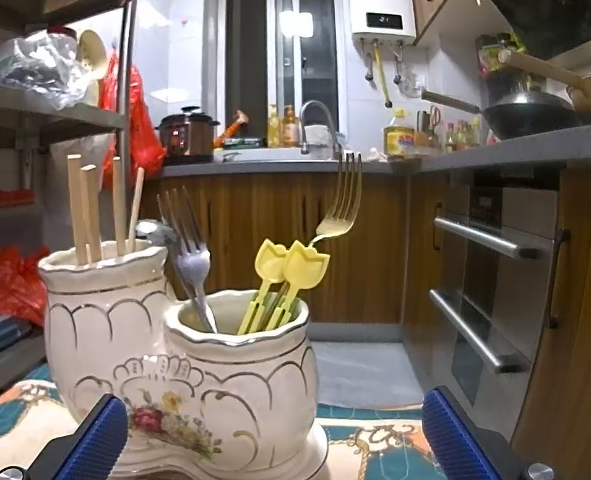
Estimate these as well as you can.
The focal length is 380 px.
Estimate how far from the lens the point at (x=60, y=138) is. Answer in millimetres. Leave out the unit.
875
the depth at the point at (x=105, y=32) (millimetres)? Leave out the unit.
1218
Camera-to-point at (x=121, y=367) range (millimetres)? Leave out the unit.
179
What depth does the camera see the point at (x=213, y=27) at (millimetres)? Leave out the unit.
2068
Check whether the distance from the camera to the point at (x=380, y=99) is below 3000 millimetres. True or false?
True.
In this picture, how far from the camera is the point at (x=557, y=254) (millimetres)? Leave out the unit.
480
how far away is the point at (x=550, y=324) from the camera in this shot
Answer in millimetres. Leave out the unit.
477
